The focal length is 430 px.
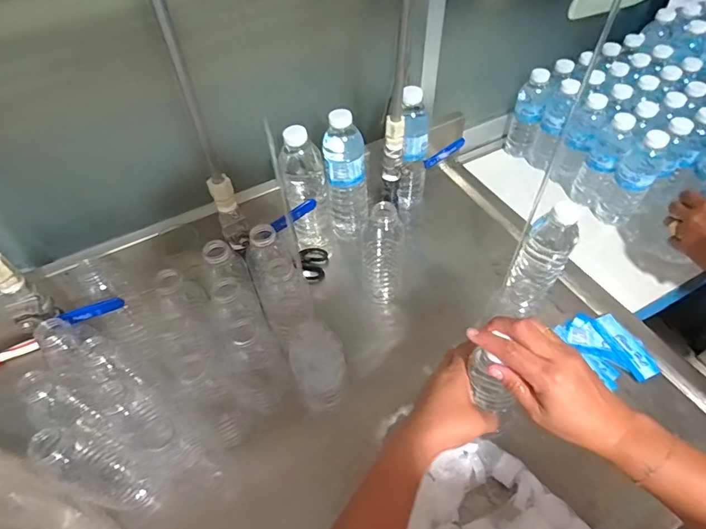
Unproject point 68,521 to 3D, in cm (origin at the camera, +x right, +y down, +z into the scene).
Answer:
(-30.1, 27.2, 45.6)

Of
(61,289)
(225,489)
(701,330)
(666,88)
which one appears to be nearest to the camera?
(225,489)

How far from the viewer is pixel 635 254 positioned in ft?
2.362

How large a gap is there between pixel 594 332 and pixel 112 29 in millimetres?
818

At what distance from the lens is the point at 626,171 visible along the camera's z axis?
694mm

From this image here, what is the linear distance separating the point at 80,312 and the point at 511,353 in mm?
448

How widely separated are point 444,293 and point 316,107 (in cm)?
38.5

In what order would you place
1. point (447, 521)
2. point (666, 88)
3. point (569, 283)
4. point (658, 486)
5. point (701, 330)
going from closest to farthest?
1. point (658, 486)
2. point (447, 521)
3. point (569, 283)
4. point (666, 88)
5. point (701, 330)

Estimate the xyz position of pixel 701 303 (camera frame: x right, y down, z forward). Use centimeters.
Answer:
(113.2, 12.6, 140.2)

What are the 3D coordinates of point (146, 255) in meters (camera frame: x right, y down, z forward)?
(-0.300, -0.013, 0.625)

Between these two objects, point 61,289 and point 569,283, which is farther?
point 569,283

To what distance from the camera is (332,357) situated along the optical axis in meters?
0.457

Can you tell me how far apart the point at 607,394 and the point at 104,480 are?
521 mm

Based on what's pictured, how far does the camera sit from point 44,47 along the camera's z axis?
1.966 ft

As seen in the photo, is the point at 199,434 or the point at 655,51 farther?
the point at 655,51

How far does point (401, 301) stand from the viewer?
0.659m

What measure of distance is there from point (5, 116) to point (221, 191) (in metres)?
0.337

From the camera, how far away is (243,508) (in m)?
0.505

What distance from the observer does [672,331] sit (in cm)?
150.6

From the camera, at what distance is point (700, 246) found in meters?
0.585

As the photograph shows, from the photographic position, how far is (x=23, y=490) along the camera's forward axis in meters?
0.470

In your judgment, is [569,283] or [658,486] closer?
[658,486]

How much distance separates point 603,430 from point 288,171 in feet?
1.510
